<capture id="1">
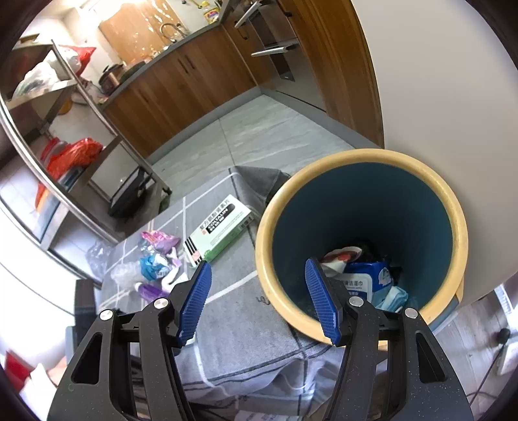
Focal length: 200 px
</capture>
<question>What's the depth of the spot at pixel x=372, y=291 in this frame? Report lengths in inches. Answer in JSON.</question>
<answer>{"value_in": 11.4}</answer>
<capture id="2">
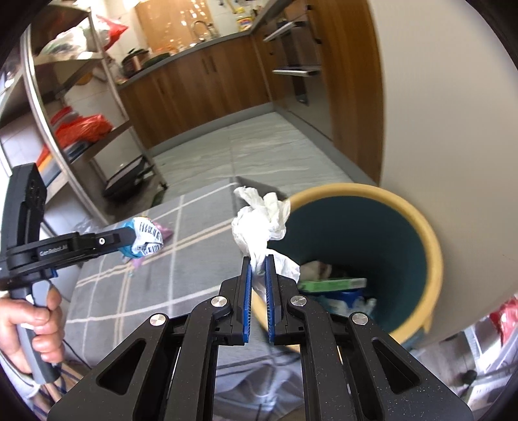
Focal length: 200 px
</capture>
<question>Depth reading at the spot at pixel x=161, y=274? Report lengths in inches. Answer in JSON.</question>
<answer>{"value_in": 12.4}</answer>
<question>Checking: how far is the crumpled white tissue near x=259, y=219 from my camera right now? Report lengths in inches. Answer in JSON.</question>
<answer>{"value_in": 5.7}</answer>
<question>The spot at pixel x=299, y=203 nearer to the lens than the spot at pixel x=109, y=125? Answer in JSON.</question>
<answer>{"value": true}</answer>
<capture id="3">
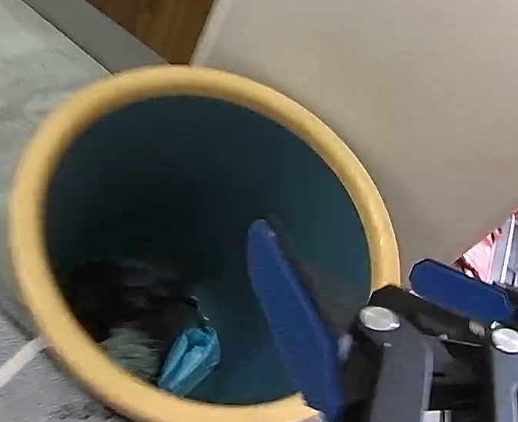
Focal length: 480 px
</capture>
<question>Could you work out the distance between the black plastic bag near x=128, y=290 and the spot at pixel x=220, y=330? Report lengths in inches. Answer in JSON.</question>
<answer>{"value_in": 4.4}</answer>
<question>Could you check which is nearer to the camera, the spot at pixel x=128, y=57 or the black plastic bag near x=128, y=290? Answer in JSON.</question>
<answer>{"value": "black plastic bag near x=128, y=290"}</answer>
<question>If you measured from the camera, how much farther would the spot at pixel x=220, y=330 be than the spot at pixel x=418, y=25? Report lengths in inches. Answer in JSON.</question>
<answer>{"value_in": 7.9}</answer>
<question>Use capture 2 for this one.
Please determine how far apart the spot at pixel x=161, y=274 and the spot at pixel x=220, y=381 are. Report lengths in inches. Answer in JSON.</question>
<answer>{"value_in": 8.3}</answer>
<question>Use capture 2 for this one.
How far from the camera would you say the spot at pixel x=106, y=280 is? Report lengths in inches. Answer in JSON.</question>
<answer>{"value_in": 13.2}</answer>
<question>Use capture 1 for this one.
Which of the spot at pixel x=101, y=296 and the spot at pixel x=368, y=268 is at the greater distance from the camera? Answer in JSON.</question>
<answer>{"value": "spot at pixel x=101, y=296"}</answer>
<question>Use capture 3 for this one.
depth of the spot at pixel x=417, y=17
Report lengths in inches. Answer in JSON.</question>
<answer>{"value_in": 12.0}</answer>
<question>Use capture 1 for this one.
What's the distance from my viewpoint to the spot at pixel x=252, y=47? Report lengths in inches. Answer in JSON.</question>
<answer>{"value_in": 34.8}</answer>
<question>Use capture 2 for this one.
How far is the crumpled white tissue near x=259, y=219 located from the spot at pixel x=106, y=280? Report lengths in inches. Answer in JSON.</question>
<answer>{"value_in": 16.6}</answer>
